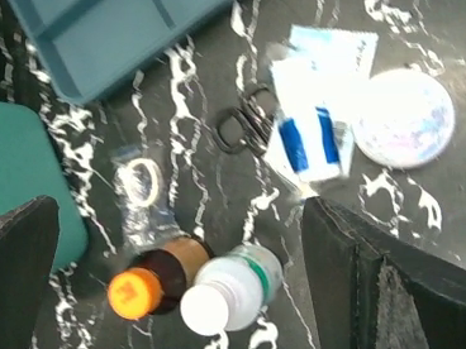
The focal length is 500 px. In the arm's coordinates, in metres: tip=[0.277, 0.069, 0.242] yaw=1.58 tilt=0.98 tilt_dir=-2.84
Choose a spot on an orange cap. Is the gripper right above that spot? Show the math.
Orange cap: pixel (136, 292)
Going straight down, the gripper lands at: (302, 185)
Offset right in the image ~ -0.090 m
Offset up in the image ~ -0.064 m
Image right, in the arm's axes = (cos(yaw), sin(yaw)) = (cos(1.58), sin(1.58)) = (-0.009, 1.000)
Image up, in the arm's axes = (-sin(yaw), cos(yaw)) = (-1.000, -0.009)
Move = offset right * image right + offset up * image up = -0.090 * (-0.009, 1.000) + (-0.064) * (-1.000, -0.009) = (0.065, -0.089) m
Goal = tip + move = (0.277, 0.069) + (0.065, -0.089) = (0.342, -0.020) m
Length of the move = sqrt(0.065**2 + (-0.089)**2) = 0.110 m
Lined up (within 0.02 m)? 0.110 >= 0.02, so no
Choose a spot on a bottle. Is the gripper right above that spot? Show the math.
Bottle: pixel (228, 295)
Going straight down, the gripper lands at: (302, 185)
Offset right in the image ~ -0.033 m
Offset up in the image ~ -0.062 m
Image right, in the arm's axes = (cos(yaw), sin(yaw)) = (cos(1.58), sin(1.58)) = (-0.009, 1.000)
Image up, in the arm's axes = (-sin(yaw), cos(yaw)) = (-1.000, -0.009)
Move = offset right * image right + offset up * image up = -0.033 * (-0.009, 1.000) + (-0.062) * (-1.000, -0.009) = (0.062, -0.032) m
Goal = tip + move = (0.277, 0.069) + (0.062, -0.032) = (0.339, 0.037) m
Length of the move = sqrt(0.062**2 + (-0.032)**2) = 0.070 m
Lined up (within 0.02 m)? 0.070 >= 0.02, so no
